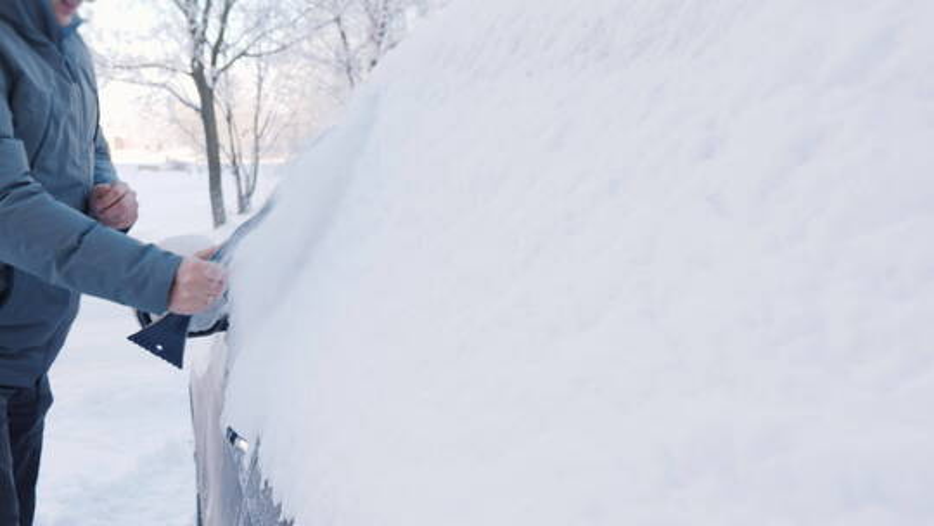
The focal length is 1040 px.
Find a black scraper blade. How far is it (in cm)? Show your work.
Location: (165, 338)
Edges: (132, 341), (187, 334)
Apparent size = √((187 − 132)² + (341 − 334)²) = 55 px
Real size ≈ 10.5 cm
Distance from the camera = focal length × real size / apparent size = 1040 × 10.5 / 55 = 198.5 cm
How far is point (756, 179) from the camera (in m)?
1.343
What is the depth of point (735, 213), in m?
1.331
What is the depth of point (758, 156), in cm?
135.4
